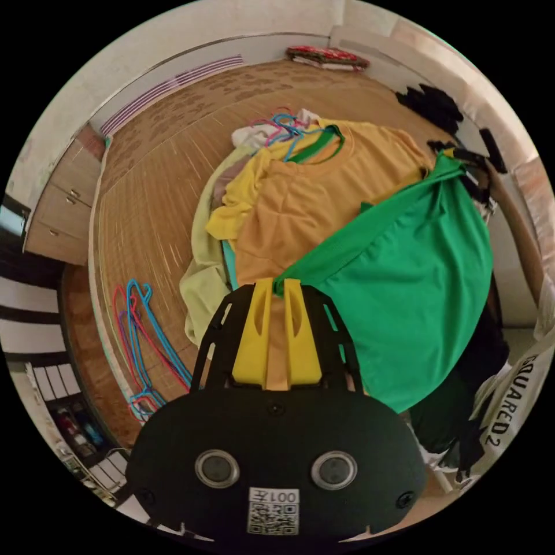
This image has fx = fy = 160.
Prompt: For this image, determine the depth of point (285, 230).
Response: 0.222 m

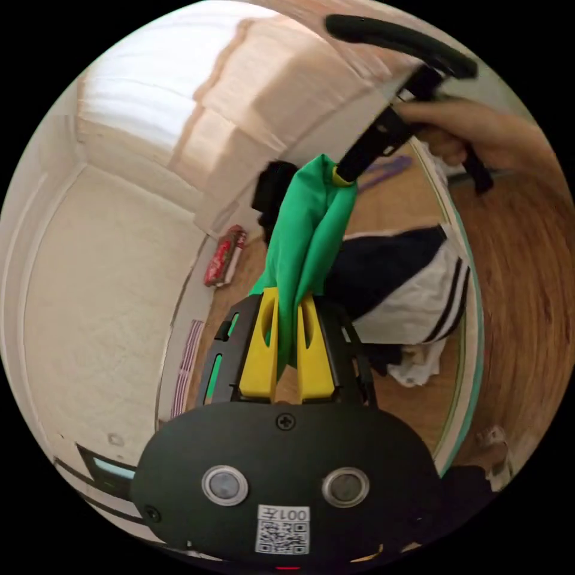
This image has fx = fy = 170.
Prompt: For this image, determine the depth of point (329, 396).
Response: 0.060 m

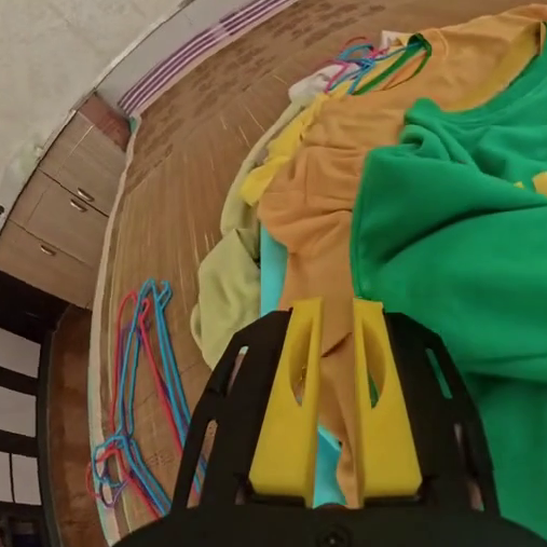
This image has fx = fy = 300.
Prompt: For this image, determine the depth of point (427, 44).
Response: 0.361 m

